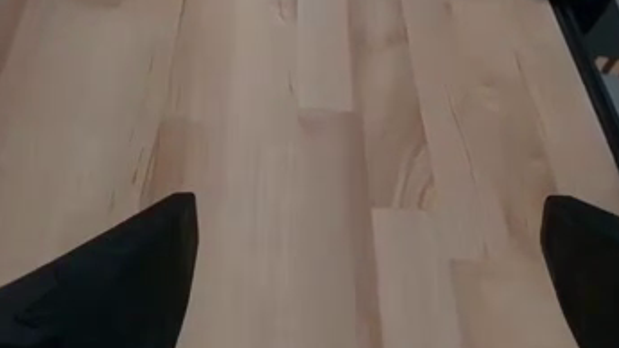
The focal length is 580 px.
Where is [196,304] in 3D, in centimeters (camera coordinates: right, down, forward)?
(-6.1, 7.0, 32.7)

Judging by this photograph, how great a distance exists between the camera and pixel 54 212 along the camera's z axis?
1.128ft

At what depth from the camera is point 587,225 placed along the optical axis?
0.094 m

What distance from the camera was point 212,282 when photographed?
33.5 cm

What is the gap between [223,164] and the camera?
1.243 ft

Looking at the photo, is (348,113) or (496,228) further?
(348,113)

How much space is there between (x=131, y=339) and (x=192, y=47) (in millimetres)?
378

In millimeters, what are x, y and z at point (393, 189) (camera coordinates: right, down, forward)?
(57, 10, 388)

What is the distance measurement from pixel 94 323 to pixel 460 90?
0.416 meters

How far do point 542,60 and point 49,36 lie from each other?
393 mm

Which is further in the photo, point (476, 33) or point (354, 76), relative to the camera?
point (476, 33)

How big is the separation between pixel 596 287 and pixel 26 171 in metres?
0.341

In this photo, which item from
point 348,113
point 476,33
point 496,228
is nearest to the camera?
point 496,228

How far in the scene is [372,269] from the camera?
1.158ft

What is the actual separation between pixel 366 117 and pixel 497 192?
105 mm

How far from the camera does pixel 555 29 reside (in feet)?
1.677

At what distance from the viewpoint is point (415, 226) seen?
374 millimetres

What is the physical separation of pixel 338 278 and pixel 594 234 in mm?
262

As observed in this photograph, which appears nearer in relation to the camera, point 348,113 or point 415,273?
point 415,273

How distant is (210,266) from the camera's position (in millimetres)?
340

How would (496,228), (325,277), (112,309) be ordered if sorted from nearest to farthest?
1. (112,309)
2. (325,277)
3. (496,228)

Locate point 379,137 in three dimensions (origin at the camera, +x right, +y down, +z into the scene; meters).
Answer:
(0.050, -0.027, 0.411)

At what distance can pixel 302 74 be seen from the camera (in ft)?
1.420
